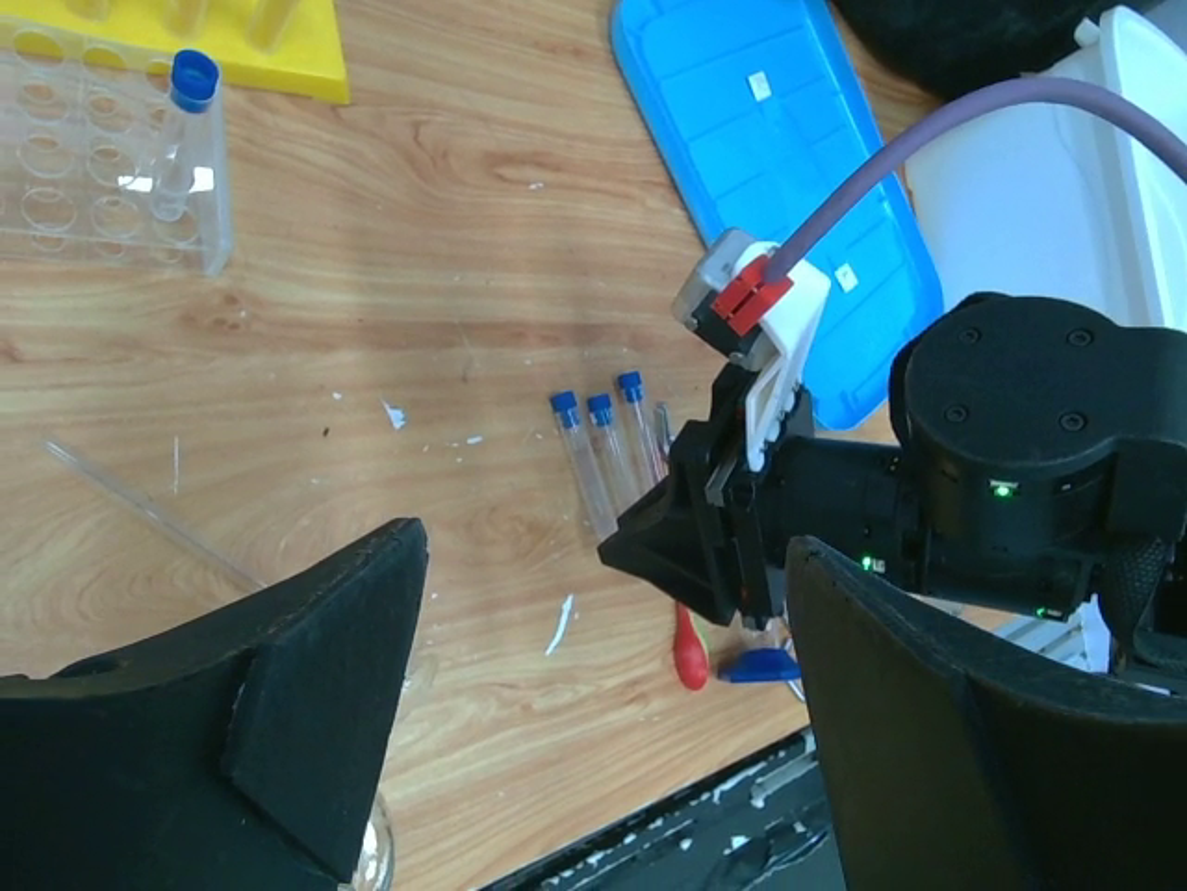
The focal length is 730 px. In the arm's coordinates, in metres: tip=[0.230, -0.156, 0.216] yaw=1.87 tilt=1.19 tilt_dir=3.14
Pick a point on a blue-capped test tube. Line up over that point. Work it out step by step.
Blue-capped test tube: pixel (590, 483)
Going straight down, the gripper lands at: (321, 573)
Offset right in the image ≈ 0.140 m
Offset up in the image ≈ 0.056 m
Image right, in the arm's axes = (cos(yaw), sin(yaw)) = (cos(1.87), sin(1.87)) = (-0.295, 0.956)
Image up, in the arm's axes = (-sin(yaw), cos(yaw)) = (-0.956, -0.295)
Move = offset right × image right + offset up × image up = 0.140 × (-0.295, 0.956) + 0.056 × (-0.956, -0.295) = (-0.095, 0.117) m
New position = tip + move = (0.230, -0.156) + (-0.095, 0.117) = (0.135, -0.039) m
Distance to move = √((-0.095)² + 0.117²) = 0.151 m
Lined up to begin with (within 0.02 m)? 0.151 ≥ 0.02, so no
